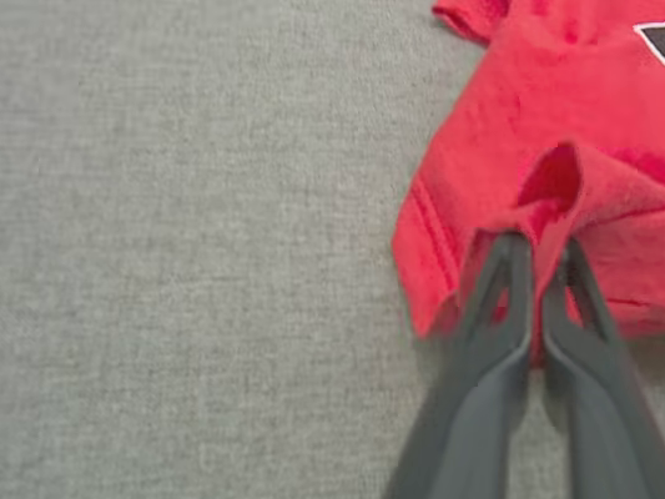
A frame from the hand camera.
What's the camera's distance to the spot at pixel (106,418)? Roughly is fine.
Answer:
17 centimetres
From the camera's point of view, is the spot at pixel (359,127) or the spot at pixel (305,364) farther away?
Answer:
The spot at pixel (359,127)
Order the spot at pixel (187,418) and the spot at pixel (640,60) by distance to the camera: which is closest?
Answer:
The spot at pixel (187,418)
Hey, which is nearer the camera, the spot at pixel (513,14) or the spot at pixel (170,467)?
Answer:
The spot at pixel (170,467)
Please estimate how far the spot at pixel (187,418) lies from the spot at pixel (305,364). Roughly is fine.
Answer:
3 centimetres
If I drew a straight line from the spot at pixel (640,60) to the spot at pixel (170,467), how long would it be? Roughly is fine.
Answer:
19 centimetres
